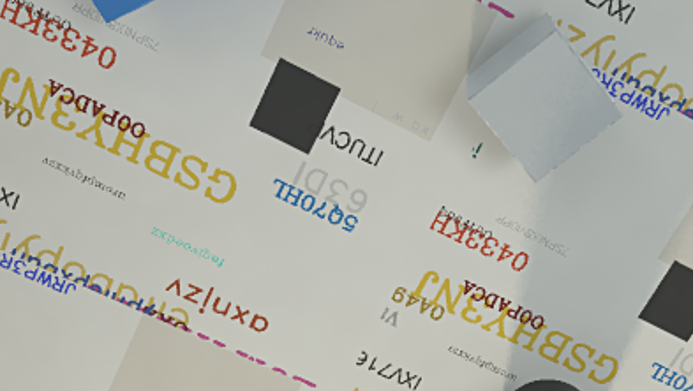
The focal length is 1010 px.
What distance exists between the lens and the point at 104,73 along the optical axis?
17.38 inches

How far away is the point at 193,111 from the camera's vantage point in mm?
443

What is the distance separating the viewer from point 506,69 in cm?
37.9

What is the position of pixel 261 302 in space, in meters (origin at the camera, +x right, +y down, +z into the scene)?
(-0.038, 0.049, 0.467)

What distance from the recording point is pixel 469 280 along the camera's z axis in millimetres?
453

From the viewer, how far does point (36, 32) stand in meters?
0.439

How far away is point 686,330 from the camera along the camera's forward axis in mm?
449

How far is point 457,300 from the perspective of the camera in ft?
1.498

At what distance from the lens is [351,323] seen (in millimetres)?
466

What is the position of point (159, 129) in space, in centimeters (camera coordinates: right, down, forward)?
(-7.7, -2.7, 44.7)
